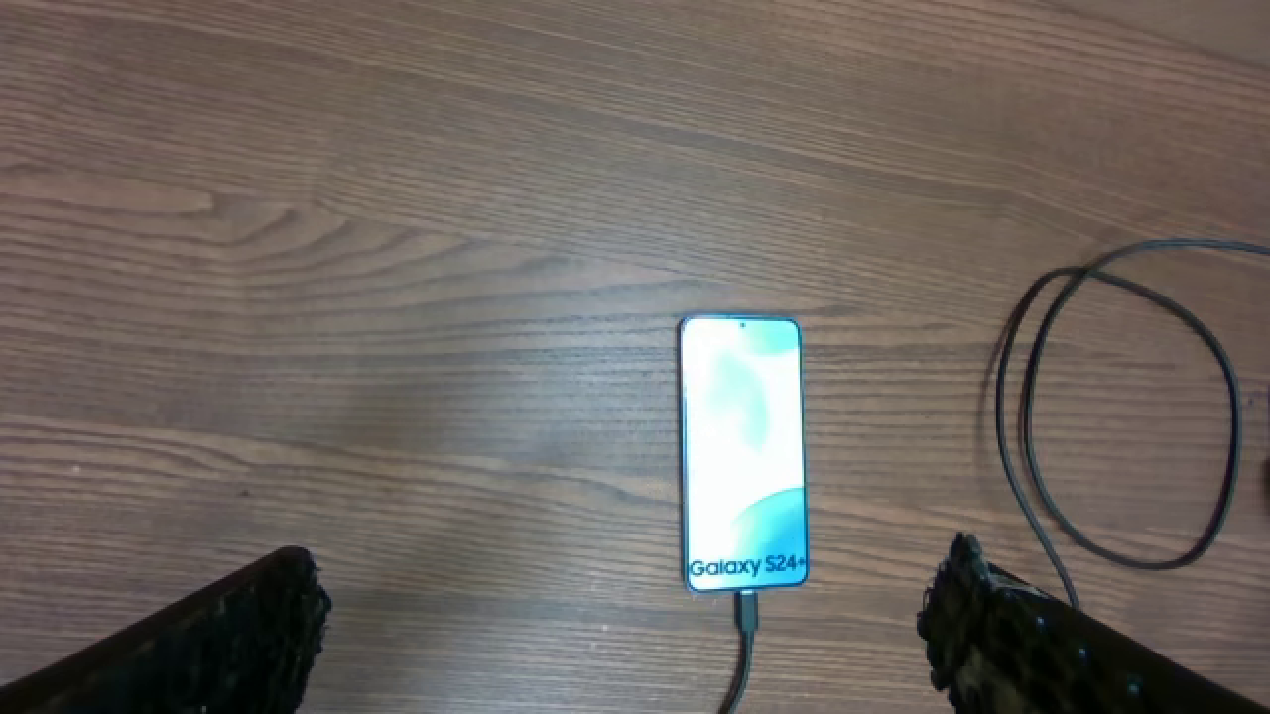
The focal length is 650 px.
Query: What's the span of the phone along its longest direction?
Result: 15.6 cm
Query: I need the width of the phone.
Result: 7.3 cm
Query: how far the connector at x=749, y=613 from the phone at x=745, y=455
Result: 9.0 cm
